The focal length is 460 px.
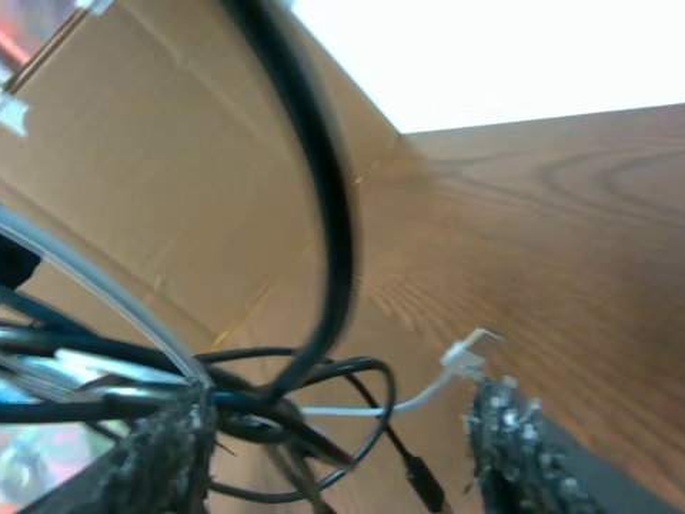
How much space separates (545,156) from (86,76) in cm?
78.3

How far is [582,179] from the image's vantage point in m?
0.507

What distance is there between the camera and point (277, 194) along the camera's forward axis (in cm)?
97.4

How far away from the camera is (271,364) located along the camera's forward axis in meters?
0.752

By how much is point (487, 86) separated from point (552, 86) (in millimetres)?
117

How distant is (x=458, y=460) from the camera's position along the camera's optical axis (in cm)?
39.0

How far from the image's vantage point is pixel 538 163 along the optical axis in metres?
0.590

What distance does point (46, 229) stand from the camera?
2.776 ft

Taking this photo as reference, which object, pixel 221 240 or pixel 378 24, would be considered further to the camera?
pixel 221 240

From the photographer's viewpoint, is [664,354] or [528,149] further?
[528,149]

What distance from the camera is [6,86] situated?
0.788 m

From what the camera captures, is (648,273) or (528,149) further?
(528,149)

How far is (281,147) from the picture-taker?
0.958m

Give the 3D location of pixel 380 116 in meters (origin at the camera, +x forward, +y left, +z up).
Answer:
(1.017, -0.083, 0.309)

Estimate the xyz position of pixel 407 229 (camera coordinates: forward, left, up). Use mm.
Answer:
(725, -101, 43)

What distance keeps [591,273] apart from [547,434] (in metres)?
0.394

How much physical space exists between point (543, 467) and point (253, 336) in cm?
85.2
